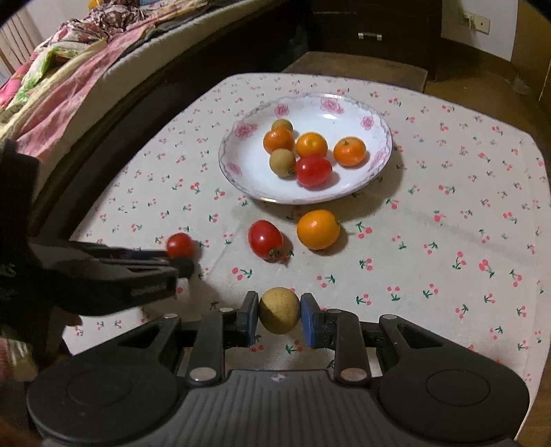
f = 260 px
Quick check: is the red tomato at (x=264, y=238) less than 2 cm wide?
No.
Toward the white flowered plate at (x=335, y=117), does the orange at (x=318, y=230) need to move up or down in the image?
Up.
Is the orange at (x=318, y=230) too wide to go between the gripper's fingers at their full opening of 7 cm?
No.
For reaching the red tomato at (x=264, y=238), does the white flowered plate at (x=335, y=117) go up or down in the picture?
Down.
